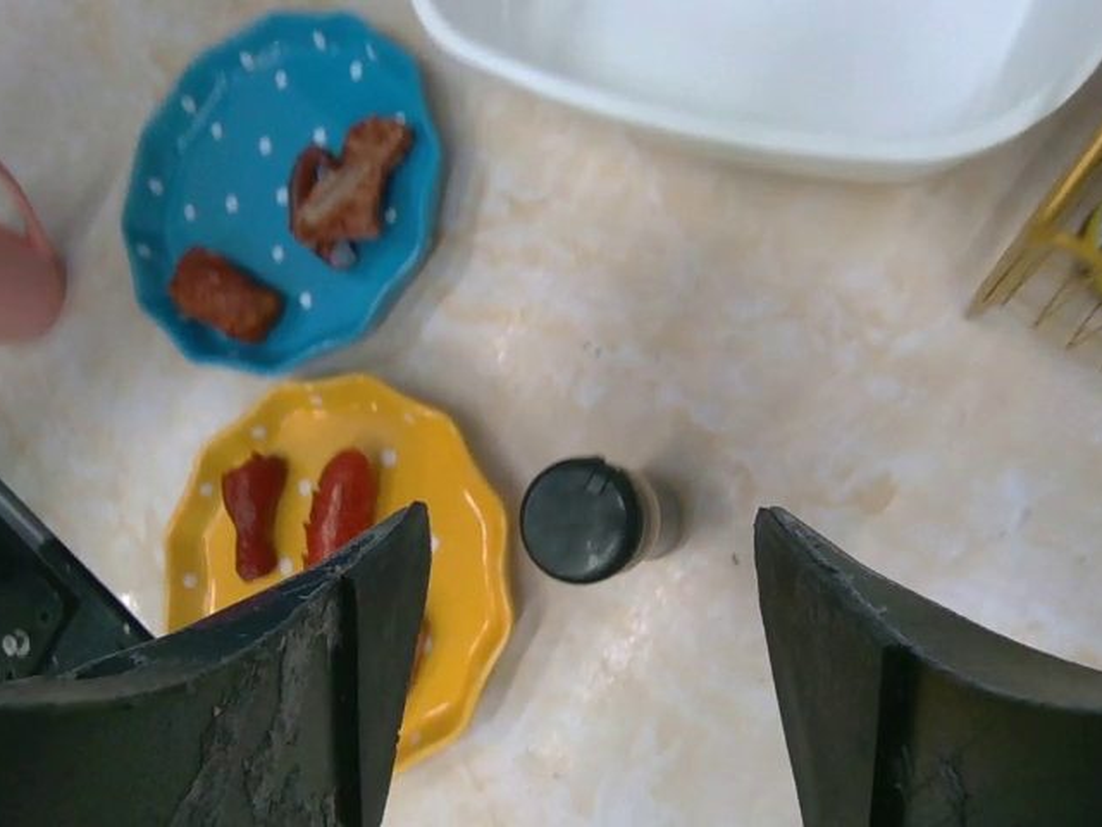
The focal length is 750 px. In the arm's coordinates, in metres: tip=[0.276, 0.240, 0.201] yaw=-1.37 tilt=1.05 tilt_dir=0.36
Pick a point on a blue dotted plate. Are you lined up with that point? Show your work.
Blue dotted plate: pixel (274, 93)
Going straight down, the gripper lands at: (716, 531)
Offset right in the picture ~ -0.237 m
Offset up in the picture ~ 0.240 m
Picture right, in the arm's axes = (cos(yaw), sin(yaw)) = (cos(-1.37), sin(-1.37)) = (0.199, -0.980)
Picture up, in the arm's axes = (-sin(yaw), cos(yaw)) = (0.980, 0.199)
Move = offset right * picture right + offset up * picture up = -0.237 * (0.199, -0.980) + 0.240 * (0.980, 0.199) = (0.188, 0.280) m
Goal = tip + move = (0.276, 0.240) + (0.188, 0.280) = (0.464, 0.520) m
Distance to move = sqrt(0.188**2 + 0.280**2) = 0.337 m
Lined up (within 0.02 m)? 0.337 >= 0.02, so no
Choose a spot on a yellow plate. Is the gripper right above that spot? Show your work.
Yellow plate: pixel (314, 417)
Going straight down, the gripper lands at: (716, 531)
Offset right in the picture ~ -0.203 m
Offset up in the picture ~ 0.058 m
Picture right, in the arm's axes = (cos(yaw), sin(yaw)) = (cos(-1.37), sin(-1.37)) = (0.199, -0.980)
Picture up, in the arm's axes = (-sin(yaw), cos(yaw)) = (0.980, 0.199)
Move = offset right * picture right + offset up * picture up = -0.203 * (0.199, -0.980) + 0.058 * (0.980, 0.199) = (0.016, 0.210) m
Goal = tip + move = (0.276, 0.240) + (0.016, 0.210) = (0.292, 0.450) m
Distance to move = sqrt(0.016**2 + 0.210**2) = 0.211 m
Lined up (within 0.02 m)? 0.211 >= 0.02, so no
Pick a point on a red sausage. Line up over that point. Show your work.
Red sausage: pixel (253, 483)
Going straight down, the gripper lands at: (716, 531)
Offset right in the picture ~ -0.225 m
Offset up in the picture ~ 0.023 m
Picture right, in the arm's axes = (cos(yaw), sin(yaw)) = (cos(-1.37), sin(-1.37)) = (0.199, -0.980)
Picture up, in the arm's axes = (-sin(yaw), cos(yaw)) = (0.980, 0.199)
Move = offset right * picture right + offset up * picture up = -0.225 * (0.199, -0.980) + 0.023 * (0.980, 0.199) = (-0.022, 0.225) m
Goal = tip + move = (0.276, 0.240) + (-0.022, 0.225) = (0.254, 0.465) m
Distance to move = sqrt((-0.022)**2 + 0.225**2) = 0.226 m
Lined up before moving (within 0.02 m)? 0.226 >= 0.02, so no
